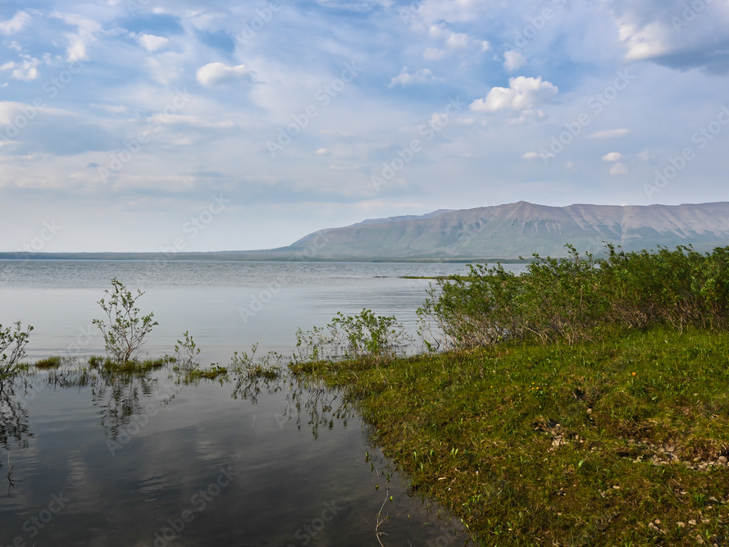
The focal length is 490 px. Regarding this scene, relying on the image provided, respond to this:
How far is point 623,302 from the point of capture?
18.9 metres

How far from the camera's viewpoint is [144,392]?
17905 mm

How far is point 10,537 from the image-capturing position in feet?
28.2

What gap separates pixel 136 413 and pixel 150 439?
2.57 meters

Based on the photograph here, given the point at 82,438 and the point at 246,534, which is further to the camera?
the point at 82,438

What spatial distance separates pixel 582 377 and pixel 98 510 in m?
11.7

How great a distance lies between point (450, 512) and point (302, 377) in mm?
11548

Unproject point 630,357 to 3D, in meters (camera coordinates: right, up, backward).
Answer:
(7.59, -2.42, -13.99)

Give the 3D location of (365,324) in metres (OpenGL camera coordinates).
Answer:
(0.04, -2.35, -22.42)

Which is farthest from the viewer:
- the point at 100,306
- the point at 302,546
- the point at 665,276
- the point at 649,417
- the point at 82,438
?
the point at 100,306

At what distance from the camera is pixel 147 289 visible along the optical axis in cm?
6577

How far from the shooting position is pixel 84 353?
941 inches

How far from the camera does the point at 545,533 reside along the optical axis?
8101 mm

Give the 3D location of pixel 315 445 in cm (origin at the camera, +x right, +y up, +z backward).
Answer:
(-131, -462, -1306)

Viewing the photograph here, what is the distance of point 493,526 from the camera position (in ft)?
28.3

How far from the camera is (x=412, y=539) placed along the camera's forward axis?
8.71m

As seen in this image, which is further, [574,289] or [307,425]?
[574,289]

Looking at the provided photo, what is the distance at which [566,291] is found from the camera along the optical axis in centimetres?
1900

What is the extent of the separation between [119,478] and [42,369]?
42.6ft

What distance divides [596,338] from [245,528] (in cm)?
1369

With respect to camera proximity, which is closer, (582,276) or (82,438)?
(82,438)

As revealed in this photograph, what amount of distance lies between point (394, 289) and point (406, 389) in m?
61.5

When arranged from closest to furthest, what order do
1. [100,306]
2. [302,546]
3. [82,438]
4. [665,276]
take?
[302,546] → [82,438] → [665,276] → [100,306]
